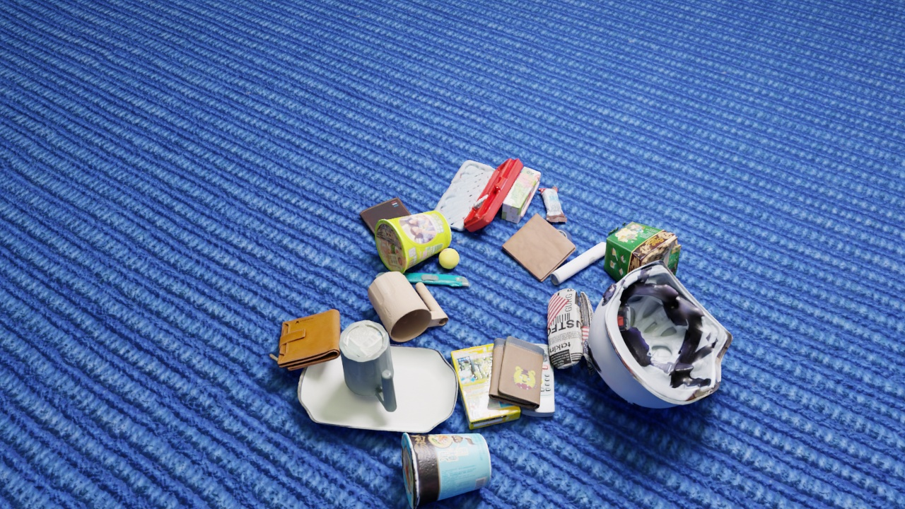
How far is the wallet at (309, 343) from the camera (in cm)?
113.5
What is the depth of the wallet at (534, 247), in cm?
129.4
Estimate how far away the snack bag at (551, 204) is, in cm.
139.0
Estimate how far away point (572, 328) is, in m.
1.121
